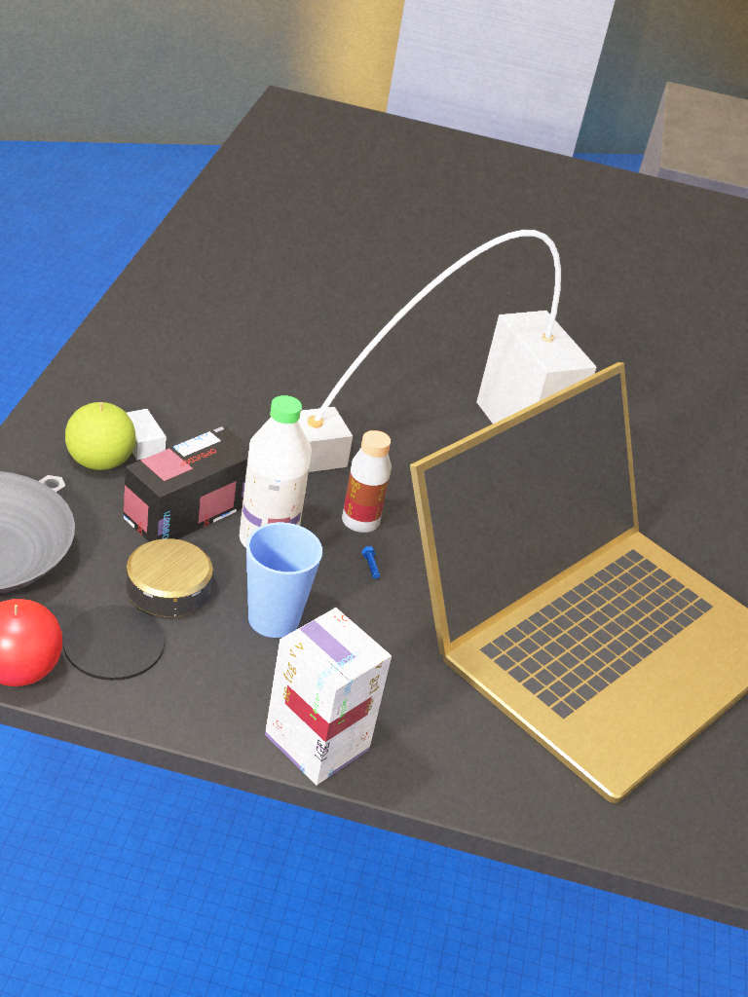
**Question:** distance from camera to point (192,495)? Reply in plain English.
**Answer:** Point (192,495) is at a depth of 1.30 metres.

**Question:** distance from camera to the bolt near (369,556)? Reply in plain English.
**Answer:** The bolt near (369,556) is at a depth of 1.34 metres.

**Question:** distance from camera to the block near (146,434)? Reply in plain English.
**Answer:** The block near (146,434) is at a depth of 1.41 metres.

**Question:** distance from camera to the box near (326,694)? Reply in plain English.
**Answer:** The box near (326,694) is at a depth of 1.04 metres.

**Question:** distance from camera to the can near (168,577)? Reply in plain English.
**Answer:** The can near (168,577) is at a depth of 1.23 metres.

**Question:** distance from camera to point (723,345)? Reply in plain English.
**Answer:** Point (723,345) is at a depth of 1.83 metres.

